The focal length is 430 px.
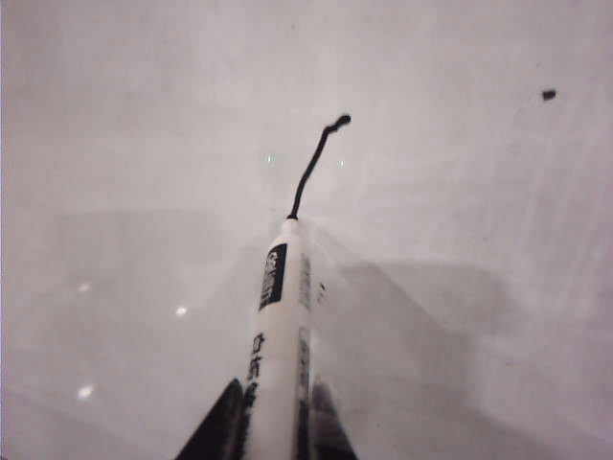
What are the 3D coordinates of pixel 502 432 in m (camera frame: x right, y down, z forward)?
(0.075, 0.081, 0.174)

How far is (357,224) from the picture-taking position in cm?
16.7

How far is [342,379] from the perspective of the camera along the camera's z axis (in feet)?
0.631

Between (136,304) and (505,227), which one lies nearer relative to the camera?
(505,227)

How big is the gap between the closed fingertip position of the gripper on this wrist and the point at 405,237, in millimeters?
86

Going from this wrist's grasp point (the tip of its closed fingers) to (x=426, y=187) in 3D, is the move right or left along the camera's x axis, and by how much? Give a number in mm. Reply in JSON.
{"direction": "right", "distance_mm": 49}

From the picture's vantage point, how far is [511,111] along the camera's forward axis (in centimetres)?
13.7

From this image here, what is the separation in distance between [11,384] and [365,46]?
12.15 inches

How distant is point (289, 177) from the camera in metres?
0.170

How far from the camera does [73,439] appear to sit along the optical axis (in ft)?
0.934

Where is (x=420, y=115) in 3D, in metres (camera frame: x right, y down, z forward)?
(0.037, -0.038, 0.147)

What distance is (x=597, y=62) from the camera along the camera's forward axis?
0.126 meters

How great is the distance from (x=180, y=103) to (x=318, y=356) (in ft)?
0.399

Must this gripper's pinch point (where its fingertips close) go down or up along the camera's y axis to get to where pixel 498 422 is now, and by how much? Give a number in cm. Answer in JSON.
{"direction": "down", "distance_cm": 3.9}

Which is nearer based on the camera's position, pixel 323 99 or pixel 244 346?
pixel 323 99

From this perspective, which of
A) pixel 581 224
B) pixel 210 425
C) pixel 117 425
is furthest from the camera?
pixel 117 425

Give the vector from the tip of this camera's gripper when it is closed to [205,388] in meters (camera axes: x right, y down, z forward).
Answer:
(-0.046, 0.045, 0.129)

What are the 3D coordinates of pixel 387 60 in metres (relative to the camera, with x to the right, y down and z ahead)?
(0.025, -0.056, 0.145)

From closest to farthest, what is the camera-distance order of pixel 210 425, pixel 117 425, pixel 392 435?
pixel 210 425 < pixel 392 435 < pixel 117 425

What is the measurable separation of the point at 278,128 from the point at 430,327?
0.317 feet

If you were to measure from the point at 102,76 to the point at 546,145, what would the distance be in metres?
0.172

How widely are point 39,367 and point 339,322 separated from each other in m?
0.205

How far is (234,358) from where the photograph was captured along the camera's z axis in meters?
0.211

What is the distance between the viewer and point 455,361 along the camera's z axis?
6.73 inches

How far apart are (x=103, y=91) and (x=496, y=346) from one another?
0.189 meters

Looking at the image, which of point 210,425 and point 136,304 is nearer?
point 210,425

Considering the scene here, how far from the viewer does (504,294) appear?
156 mm
